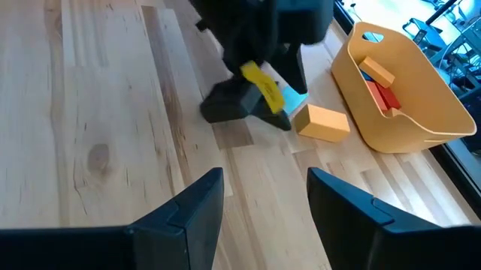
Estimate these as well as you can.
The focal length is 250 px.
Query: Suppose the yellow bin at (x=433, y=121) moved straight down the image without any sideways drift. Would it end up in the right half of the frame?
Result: yes
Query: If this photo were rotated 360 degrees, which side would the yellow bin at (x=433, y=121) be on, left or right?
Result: right
